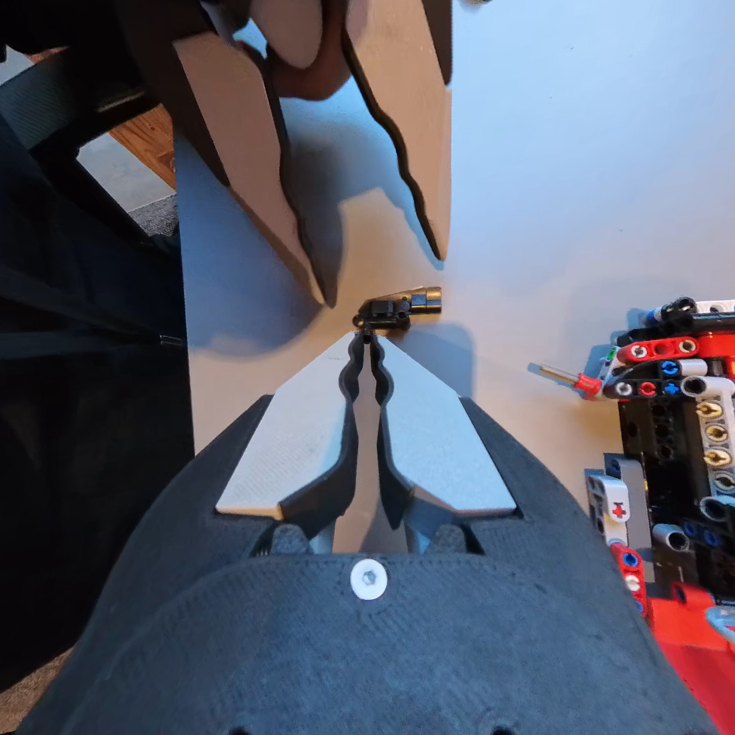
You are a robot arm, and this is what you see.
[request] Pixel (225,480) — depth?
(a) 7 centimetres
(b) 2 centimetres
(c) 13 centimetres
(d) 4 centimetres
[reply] a
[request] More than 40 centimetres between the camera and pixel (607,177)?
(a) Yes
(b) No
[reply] b
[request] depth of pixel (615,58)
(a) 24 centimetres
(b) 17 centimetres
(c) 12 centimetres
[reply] b
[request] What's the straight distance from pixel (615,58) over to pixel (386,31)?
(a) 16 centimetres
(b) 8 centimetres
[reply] a
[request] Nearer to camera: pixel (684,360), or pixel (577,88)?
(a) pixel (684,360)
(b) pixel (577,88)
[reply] a
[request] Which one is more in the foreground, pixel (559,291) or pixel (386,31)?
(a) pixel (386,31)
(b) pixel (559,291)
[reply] a
